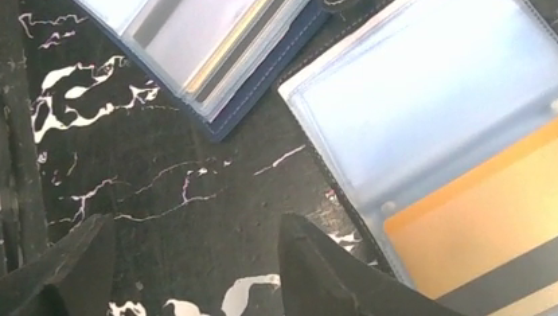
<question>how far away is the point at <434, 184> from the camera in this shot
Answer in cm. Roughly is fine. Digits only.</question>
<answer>23</answer>
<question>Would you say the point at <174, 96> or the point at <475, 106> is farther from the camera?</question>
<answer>point at <174, 96></answer>
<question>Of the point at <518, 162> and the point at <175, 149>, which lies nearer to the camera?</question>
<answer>point at <518, 162></answer>
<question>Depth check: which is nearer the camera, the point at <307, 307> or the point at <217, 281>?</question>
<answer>point at <307, 307></answer>
